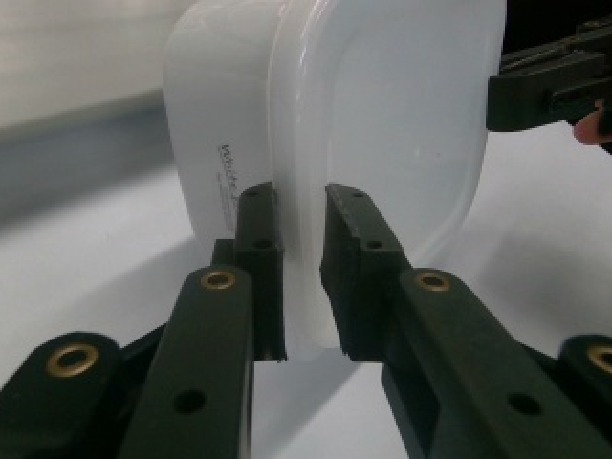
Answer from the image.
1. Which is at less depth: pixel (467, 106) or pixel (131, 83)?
Of pixel (467, 106) and pixel (131, 83), the one in front from the camera's view is pixel (467, 106).
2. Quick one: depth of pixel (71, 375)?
The camera is separated from pixel (71, 375) by 5.5 cm.
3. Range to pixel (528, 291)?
Looking through the camera, pixel (528, 291) is about 28.4 cm away.
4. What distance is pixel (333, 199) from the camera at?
Looking through the camera, pixel (333, 199) is about 10.2 cm away.
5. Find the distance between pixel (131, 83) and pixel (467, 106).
The distance of pixel (131, 83) from pixel (467, 106) is about 17.2 cm.
